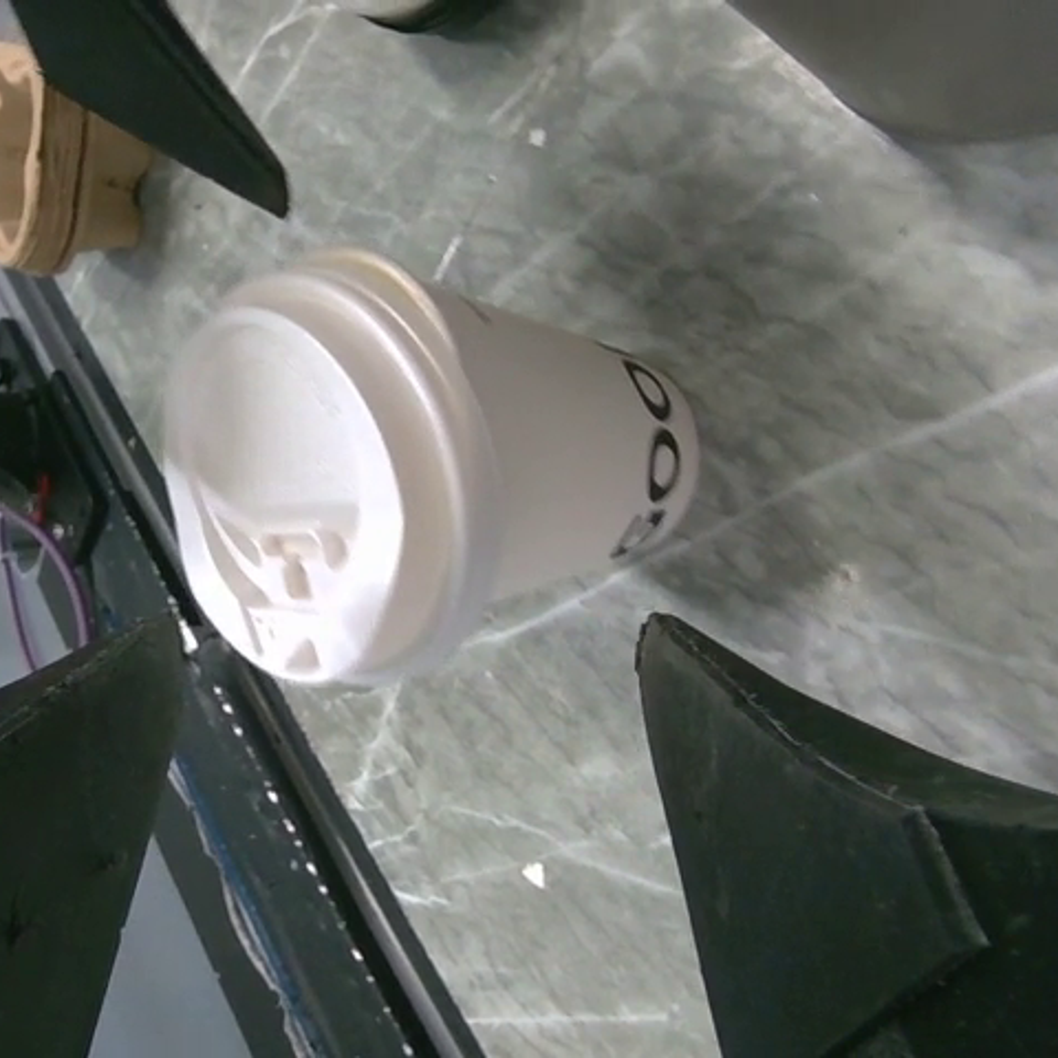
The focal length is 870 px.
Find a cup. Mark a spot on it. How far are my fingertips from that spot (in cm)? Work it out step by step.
Where the fingertips would meet: pixel (410, 632), depth ≈ 14.9 cm
Cup: pixel (397, 452), depth ≈ 15.0 cm
Ahead = object depth − fingertip depth = 15.0 − 14.9 = 0.1 cm
Right of the fingertips ≈ -0.2 cm
Down from the fingertips ≈ -3.1 cm
Straight-line distance = √(ahead² + right² + down²) = √(0.1² + (-0.2)² + (-3.1)²) = 3.1 cm
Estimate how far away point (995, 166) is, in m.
0.19
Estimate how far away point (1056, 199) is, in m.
0.18
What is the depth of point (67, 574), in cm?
52.8
